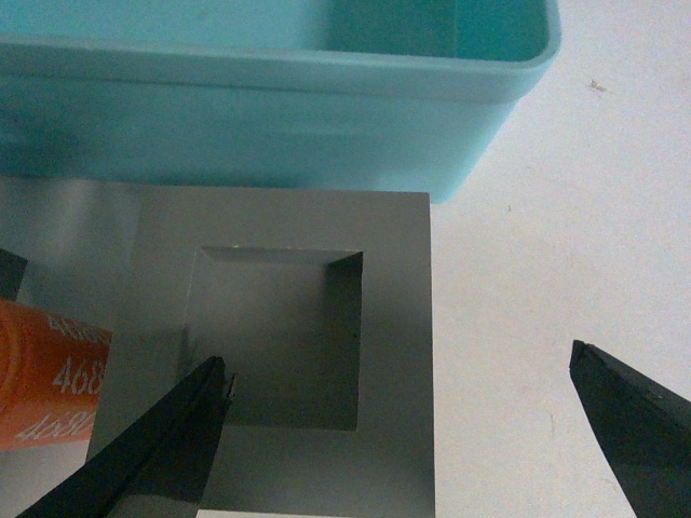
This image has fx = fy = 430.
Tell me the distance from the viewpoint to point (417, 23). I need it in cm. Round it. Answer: ~26 cm
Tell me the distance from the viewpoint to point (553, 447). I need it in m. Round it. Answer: ~0.19 m
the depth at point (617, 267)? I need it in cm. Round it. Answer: ~21 cm
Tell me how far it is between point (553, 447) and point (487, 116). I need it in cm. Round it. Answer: ~14 cm
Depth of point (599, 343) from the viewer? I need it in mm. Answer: ~200 mm
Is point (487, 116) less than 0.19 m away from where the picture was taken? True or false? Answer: True
